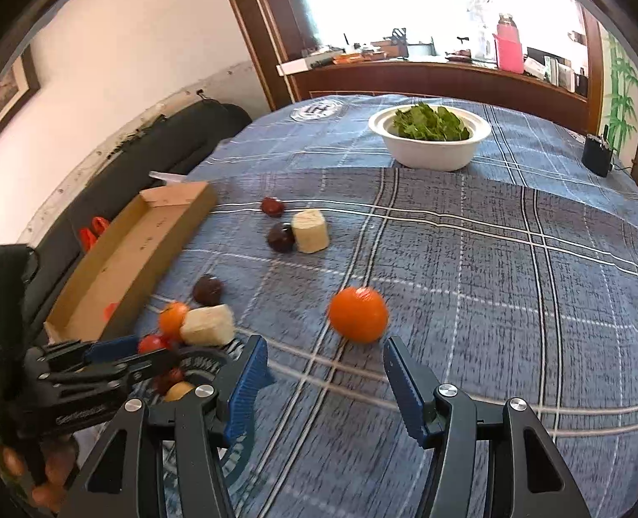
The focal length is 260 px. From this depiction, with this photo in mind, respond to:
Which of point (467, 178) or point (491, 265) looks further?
point (467, 178)

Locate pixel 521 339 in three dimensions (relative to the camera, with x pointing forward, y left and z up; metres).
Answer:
(0.124, -0.133, -0.051)

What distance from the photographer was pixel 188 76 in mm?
1058

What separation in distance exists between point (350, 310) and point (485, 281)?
108mm

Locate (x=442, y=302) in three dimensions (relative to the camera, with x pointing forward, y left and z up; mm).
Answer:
(160, -85, -29)

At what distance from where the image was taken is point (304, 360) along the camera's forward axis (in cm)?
16.0

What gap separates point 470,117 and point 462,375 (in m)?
0.31

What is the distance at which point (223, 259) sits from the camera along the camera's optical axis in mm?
253

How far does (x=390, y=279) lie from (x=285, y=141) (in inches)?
14.54

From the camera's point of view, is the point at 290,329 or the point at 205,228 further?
the point at 205,228

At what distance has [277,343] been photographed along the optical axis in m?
0.17

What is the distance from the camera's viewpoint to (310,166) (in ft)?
1.12

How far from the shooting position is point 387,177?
26.3 cm

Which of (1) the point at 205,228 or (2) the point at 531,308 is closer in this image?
(2) the point at 531,308

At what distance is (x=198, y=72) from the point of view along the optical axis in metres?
1.08

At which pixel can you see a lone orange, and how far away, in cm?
(358,313), 14.1 cm

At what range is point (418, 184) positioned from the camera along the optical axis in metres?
0.25

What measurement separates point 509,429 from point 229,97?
1.71 metres
